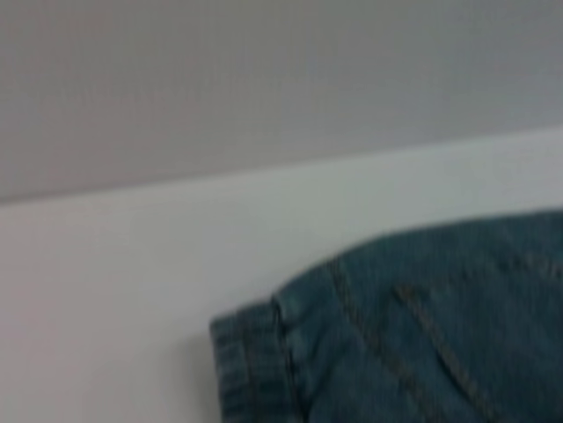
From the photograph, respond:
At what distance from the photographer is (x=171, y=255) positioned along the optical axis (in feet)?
1.30

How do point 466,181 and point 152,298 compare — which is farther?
point 466,181

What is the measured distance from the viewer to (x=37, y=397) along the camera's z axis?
0.30 m

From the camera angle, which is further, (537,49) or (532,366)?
(537,49)

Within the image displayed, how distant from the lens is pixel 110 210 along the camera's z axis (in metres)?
0.44

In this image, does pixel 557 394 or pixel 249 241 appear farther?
pixel 249 241

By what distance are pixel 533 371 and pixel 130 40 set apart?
1.096ft

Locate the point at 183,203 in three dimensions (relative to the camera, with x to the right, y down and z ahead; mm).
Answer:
(-75, -8, 445)

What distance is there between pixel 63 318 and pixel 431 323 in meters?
0.24

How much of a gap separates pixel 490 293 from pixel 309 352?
138 millimetres

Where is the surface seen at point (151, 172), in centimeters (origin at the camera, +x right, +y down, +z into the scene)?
(-10.1, -3.4, 44.2)

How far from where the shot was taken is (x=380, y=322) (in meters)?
0.34

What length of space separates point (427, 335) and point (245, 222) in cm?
16.3

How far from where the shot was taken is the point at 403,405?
0.961ft

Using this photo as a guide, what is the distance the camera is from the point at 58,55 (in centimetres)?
36.4

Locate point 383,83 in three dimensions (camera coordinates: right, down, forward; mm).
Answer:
(91, -108, 445)

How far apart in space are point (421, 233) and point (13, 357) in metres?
0.29

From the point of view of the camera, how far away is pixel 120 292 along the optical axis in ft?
1.20

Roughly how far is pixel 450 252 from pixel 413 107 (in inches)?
5.61

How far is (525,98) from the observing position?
497mm

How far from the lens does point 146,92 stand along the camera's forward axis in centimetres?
39.6
